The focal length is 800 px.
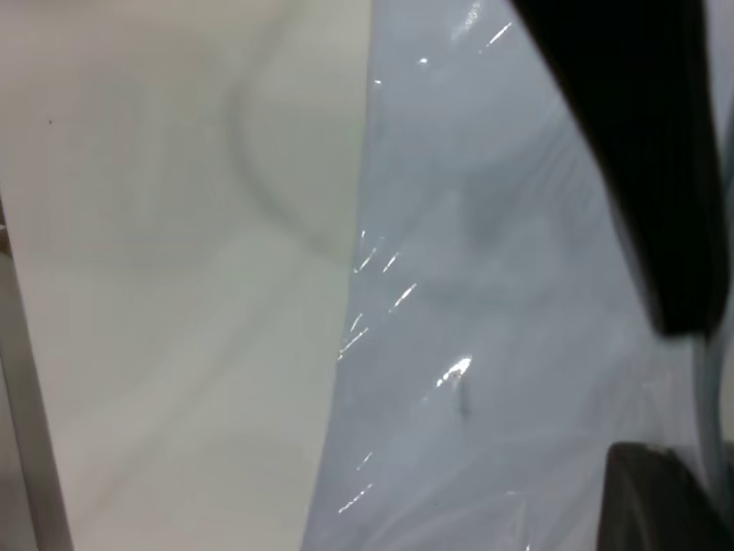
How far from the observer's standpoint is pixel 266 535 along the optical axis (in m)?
0.30

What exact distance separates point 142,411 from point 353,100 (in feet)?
0.50

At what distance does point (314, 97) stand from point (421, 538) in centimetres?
17.4

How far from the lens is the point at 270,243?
1.054 feet

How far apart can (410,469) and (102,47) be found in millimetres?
225

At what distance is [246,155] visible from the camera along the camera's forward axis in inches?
12.97

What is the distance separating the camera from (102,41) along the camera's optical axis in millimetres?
356

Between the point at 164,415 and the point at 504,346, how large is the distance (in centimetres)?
13.8

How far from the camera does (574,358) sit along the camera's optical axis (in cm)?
28.2

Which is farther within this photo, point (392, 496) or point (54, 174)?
point (54, 174)

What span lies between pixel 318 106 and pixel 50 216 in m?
0.13

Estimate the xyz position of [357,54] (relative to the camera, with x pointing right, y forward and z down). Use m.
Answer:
(-0.004, 0.322, -0.088)

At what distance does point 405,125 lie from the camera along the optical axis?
1.024 ft

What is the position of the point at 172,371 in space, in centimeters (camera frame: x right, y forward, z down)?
(-7.9, 32.5, 3.9)

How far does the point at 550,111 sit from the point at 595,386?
0.327 ft

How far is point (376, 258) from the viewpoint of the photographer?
1.010 ft

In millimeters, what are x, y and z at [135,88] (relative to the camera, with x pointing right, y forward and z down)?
(-100, 349, -81)

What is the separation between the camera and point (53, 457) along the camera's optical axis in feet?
1.10

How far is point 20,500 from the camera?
337 millimetres
